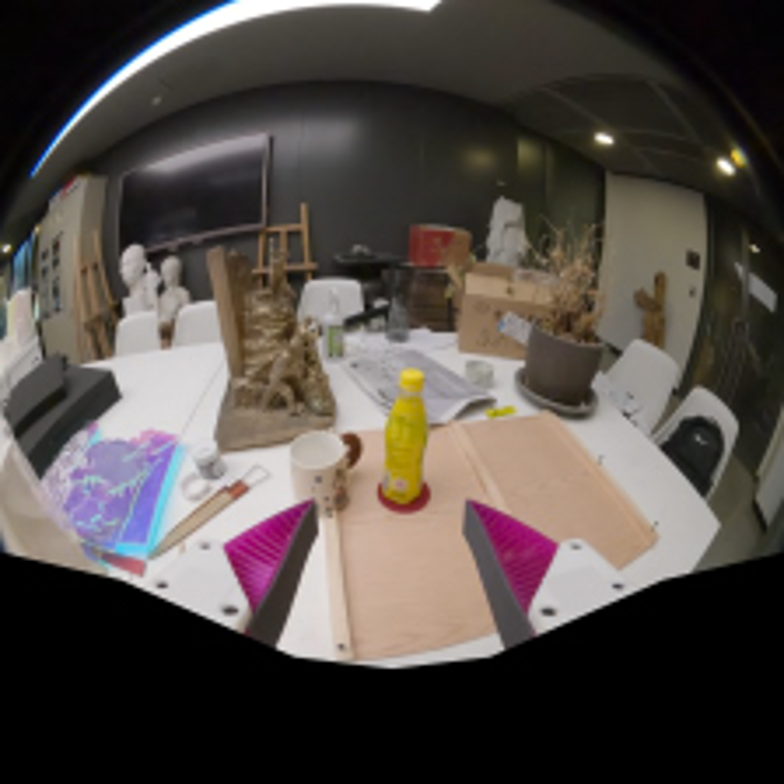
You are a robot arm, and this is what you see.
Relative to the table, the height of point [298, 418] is 3.7 cm.
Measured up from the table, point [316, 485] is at 8.2 cm.
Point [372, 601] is 0.0 cm above the table.
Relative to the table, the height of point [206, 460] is 5.0 cm.
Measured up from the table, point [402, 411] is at 18.3 cm.
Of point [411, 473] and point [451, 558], point [411, 473] is higher.
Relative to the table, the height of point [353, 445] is 6.7 cm.
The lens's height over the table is 40.6 cm.
